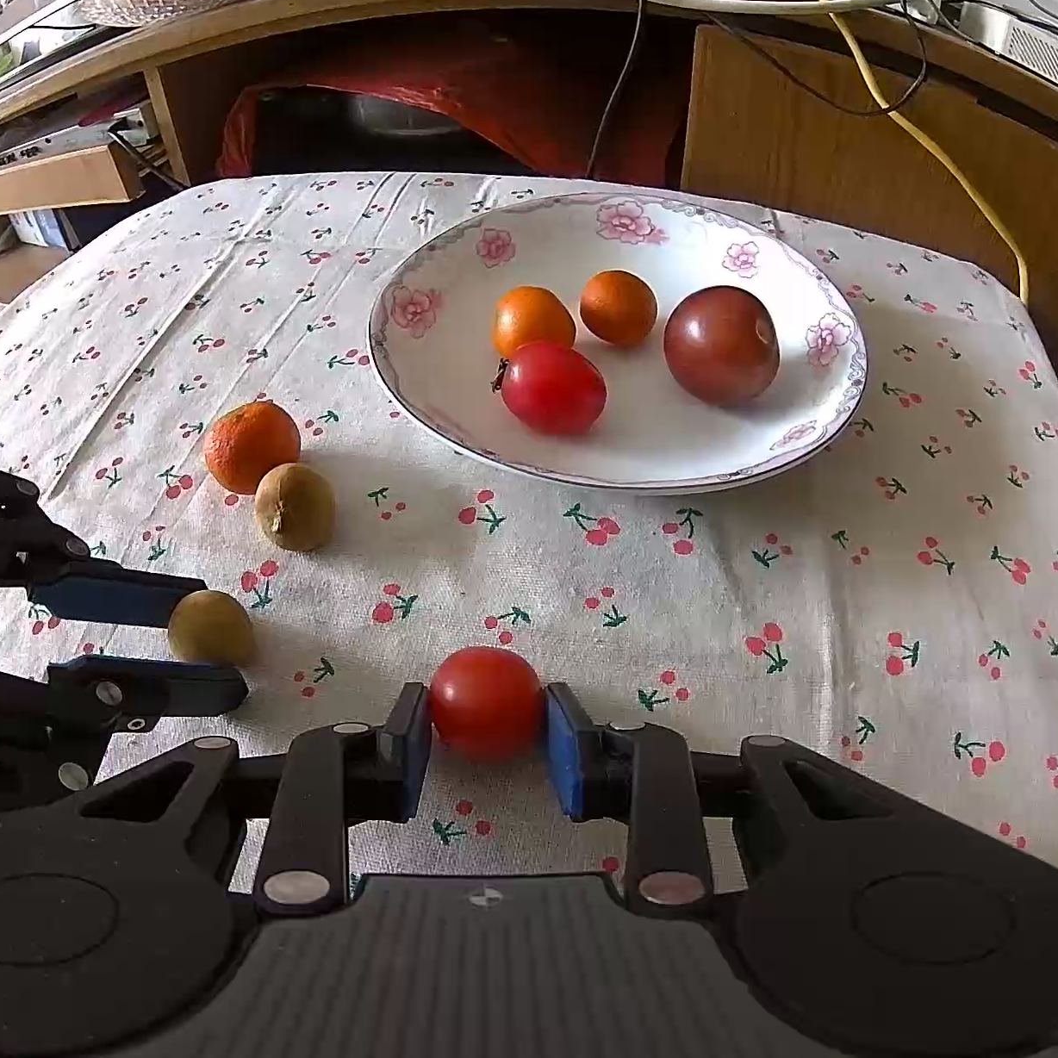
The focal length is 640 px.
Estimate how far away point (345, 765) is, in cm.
9.7
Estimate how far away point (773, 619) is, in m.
0.177
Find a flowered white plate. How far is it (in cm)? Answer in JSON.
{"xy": [656, 441], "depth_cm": 21.3}
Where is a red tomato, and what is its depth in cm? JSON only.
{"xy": [555, 390], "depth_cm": 20.1}
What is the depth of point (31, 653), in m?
0.187
